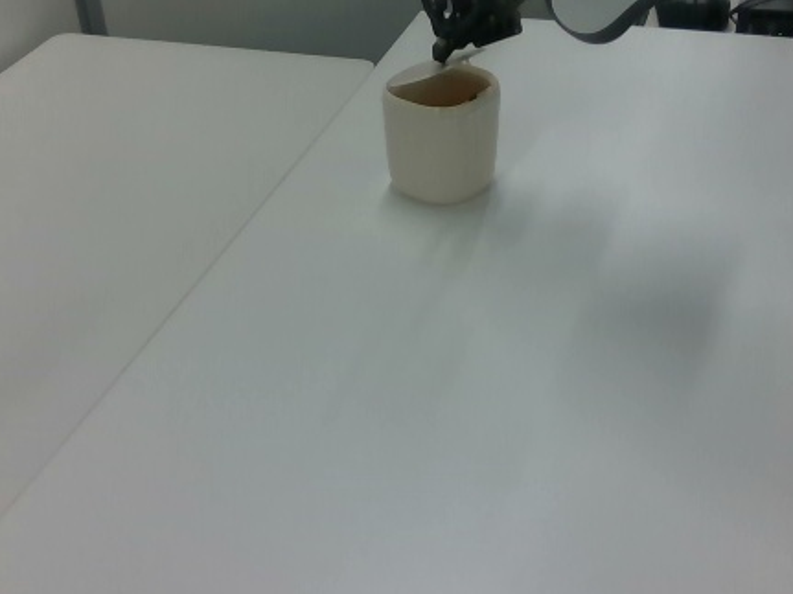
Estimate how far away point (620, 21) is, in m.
1.04
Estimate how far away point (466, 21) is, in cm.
127.3
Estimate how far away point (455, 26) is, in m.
1.28
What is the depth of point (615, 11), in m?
1.04
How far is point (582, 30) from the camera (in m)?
1.06
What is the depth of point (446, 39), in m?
1.32
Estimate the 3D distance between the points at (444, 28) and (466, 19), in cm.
3.2
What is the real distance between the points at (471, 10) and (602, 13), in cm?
24.1
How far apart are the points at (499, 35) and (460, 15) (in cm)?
6.1
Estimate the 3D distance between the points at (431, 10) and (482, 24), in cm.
6.4
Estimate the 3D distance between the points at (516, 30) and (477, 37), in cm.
4.6
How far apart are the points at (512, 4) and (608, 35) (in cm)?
18.6
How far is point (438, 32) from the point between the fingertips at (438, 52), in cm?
5.8
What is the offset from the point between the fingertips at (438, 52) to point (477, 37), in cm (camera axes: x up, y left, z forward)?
0.8, -4.2, -3.9
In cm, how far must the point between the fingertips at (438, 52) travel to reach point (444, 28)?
6.2
